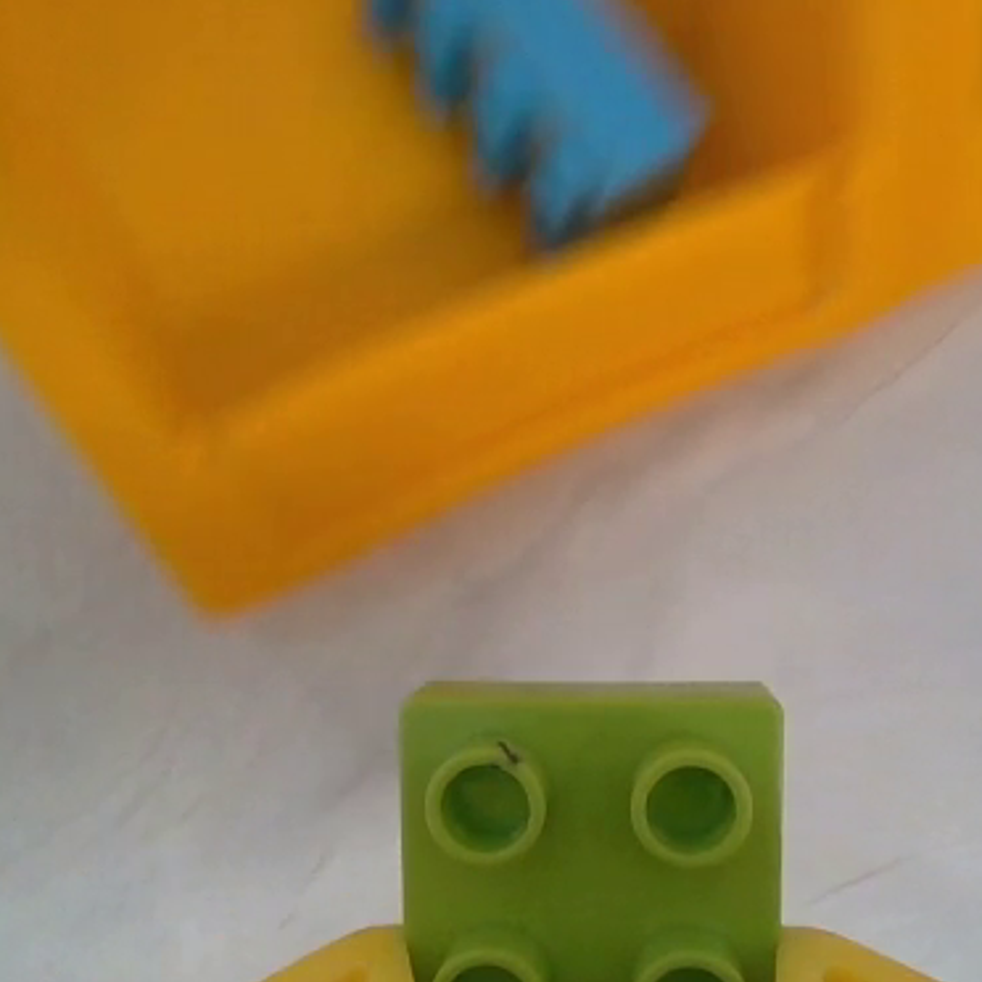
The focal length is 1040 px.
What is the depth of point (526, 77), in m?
0.15
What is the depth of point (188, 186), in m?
0.18
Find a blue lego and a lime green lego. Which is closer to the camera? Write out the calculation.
Blue lego: pixel (584, 114), depth ~ 15.6 cm
Lime green lego: pixel (589, 827), depth ~ 8.3 cm
Depths: 8.3 < 15.6
Closer: lime green lego
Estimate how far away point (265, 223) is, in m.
0.18
